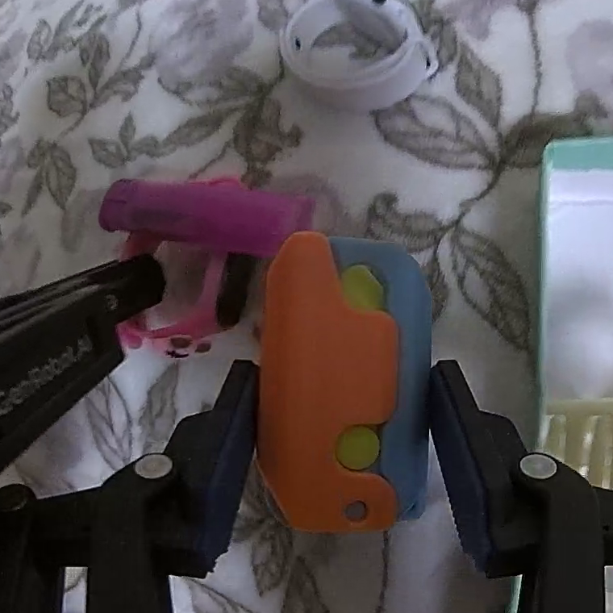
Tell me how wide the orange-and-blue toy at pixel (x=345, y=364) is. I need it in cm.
3.7 centimetres.

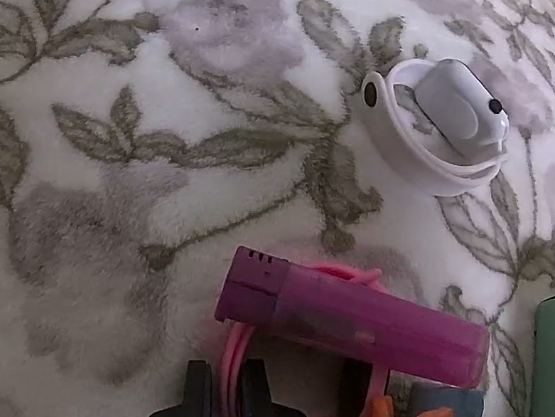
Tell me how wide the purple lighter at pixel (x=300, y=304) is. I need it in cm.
2.0 centimetres.

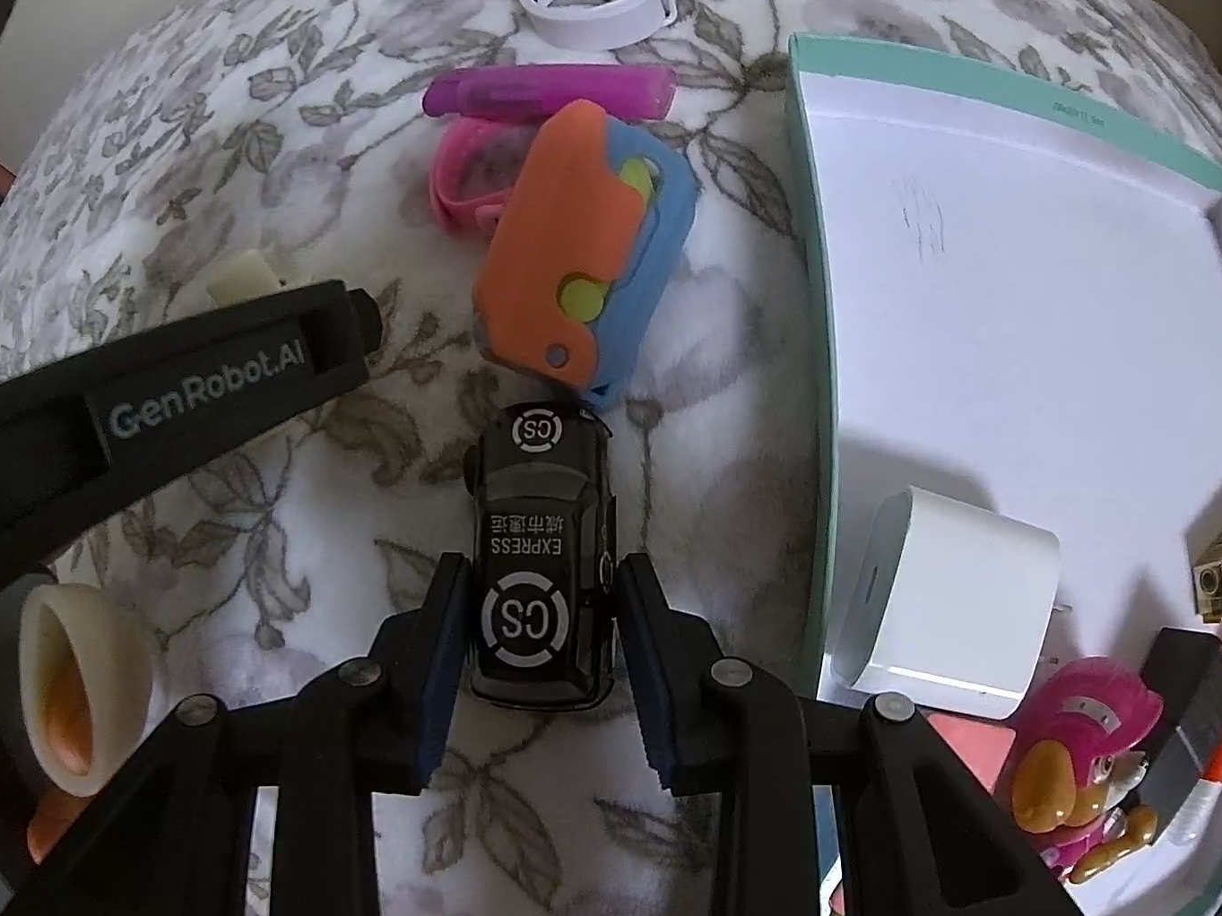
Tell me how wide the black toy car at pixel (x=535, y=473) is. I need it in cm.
2.9 centimetres.

